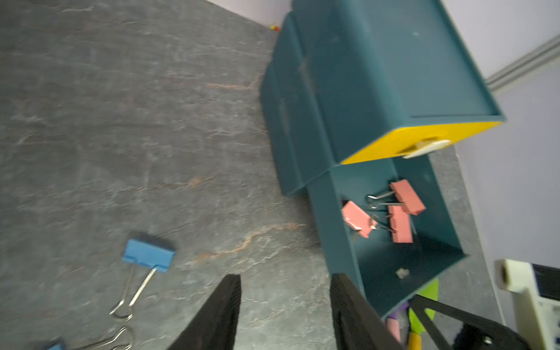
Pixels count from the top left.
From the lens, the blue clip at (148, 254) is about 0.235 m away.
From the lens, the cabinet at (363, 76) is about 0.154 m away.
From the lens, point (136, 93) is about 0.301 m away.
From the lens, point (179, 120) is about 0.313 m away.
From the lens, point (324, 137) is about 0.212 m away.
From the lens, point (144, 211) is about 0.259 m away.
